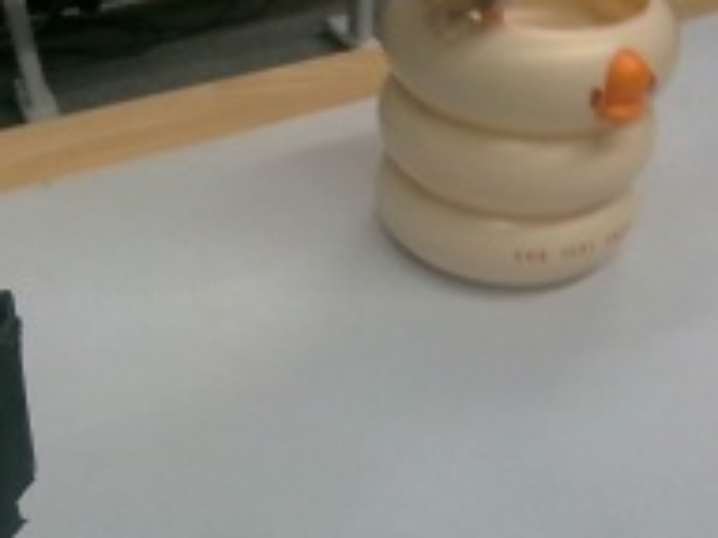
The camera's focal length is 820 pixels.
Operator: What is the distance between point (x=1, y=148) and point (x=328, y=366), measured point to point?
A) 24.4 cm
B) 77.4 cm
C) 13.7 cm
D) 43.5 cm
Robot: A
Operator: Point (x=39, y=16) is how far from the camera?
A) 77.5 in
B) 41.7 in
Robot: A
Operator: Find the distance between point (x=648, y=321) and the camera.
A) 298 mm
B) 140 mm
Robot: A
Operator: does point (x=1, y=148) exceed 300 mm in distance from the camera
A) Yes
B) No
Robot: A
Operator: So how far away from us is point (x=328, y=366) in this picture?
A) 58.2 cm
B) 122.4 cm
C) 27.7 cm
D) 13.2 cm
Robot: C
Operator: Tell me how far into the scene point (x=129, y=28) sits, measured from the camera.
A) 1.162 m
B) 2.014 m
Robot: B
